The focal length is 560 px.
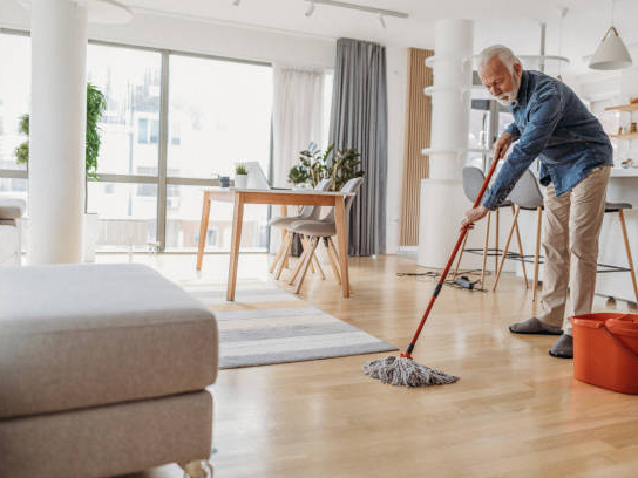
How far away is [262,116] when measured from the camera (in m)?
6.77

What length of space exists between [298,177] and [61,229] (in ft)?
6.72

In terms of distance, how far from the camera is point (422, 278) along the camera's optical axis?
4.82m

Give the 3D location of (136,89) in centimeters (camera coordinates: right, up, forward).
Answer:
(-199, 163, 614)

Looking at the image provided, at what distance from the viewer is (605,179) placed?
2.46 m

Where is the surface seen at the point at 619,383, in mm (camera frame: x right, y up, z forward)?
(1061, -511, 1969)

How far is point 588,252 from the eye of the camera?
245 centimetres

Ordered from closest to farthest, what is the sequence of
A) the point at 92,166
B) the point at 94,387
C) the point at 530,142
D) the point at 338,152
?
1. the point at 94,387
2. the point at 530,142
3. the point at 92,166
4. the point at 338,152

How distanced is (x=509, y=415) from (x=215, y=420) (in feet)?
2.93

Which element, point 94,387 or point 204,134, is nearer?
point 94,387

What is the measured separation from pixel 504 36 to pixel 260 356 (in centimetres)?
578

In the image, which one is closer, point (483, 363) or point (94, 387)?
point (94, 387)

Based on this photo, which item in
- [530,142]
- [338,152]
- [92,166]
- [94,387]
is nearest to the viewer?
[94,387]

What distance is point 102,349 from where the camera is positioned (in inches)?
41.5

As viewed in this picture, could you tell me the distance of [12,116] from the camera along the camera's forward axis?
18.6 ft

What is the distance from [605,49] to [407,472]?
4561 mm

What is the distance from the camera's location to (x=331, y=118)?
6.64 metres

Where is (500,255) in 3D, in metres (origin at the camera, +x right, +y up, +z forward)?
(1.55, -0.15, 4.79)

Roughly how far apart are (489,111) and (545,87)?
618 centimetres

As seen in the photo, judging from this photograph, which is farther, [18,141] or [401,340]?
[18,141]

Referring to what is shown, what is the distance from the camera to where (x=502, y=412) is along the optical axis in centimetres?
174

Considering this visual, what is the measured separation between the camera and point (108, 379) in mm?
1062

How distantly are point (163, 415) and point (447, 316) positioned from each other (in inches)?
90.7
